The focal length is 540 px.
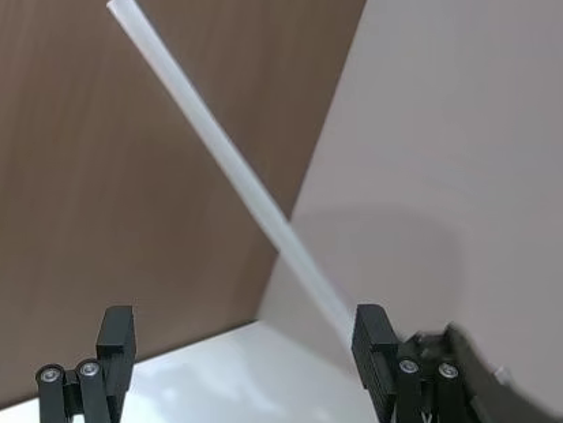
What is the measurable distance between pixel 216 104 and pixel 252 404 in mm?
361

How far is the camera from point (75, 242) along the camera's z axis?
47.8cm

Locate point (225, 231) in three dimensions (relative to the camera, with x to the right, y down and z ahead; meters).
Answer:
(-0.074, 0.026, 0.701)

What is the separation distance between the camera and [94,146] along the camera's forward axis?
0.46 m

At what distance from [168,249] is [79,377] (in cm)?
46.3

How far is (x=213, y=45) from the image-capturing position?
0.54m

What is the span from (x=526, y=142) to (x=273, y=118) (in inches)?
12.08

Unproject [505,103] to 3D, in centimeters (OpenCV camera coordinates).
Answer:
(27.1, -13.2, 68.4)

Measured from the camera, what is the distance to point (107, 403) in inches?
5.67

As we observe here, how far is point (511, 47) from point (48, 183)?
55.7 centimetres

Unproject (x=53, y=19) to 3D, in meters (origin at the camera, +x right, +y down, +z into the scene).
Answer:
(-0.165, -0.140, 0.374)

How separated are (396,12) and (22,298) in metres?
0.59

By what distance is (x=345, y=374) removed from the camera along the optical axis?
82.5 cm

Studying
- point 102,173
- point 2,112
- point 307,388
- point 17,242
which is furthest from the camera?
point 307,388

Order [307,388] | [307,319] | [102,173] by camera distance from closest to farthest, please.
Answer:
[102,173] < [307,388] < [307,319]

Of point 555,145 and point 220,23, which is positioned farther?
point 555,145

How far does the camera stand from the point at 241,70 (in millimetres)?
595

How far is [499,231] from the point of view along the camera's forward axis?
70.4cm

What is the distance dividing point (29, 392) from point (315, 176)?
0.49 m

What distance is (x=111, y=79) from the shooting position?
1.449 ft

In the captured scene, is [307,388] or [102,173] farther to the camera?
[307,388]

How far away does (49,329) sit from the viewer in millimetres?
490

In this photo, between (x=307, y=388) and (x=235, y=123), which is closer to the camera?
(x=235, y=123)
